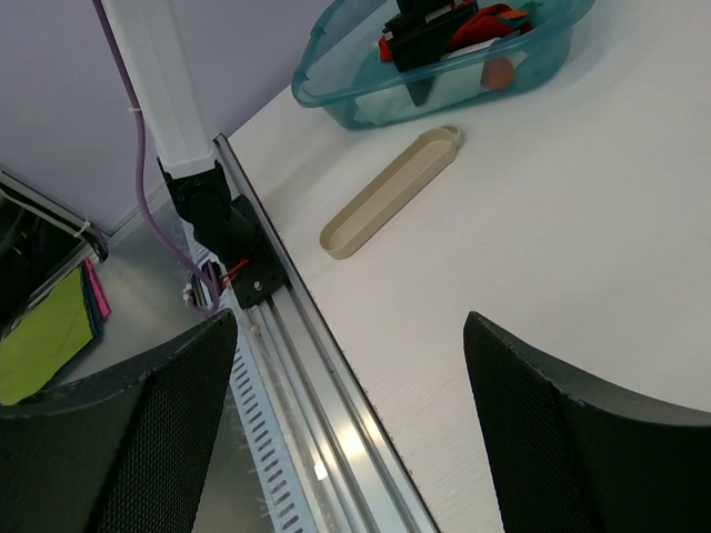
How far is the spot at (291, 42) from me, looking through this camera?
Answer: around 749 millimetres
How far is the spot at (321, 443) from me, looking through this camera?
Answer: around 398 millimetres
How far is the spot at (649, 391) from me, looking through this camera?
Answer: around 297 millimetres
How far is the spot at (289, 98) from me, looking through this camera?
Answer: around 738 millimetres
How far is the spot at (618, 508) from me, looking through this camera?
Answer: around 65 millimetres
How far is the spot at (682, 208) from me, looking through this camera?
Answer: around 345 millimetres
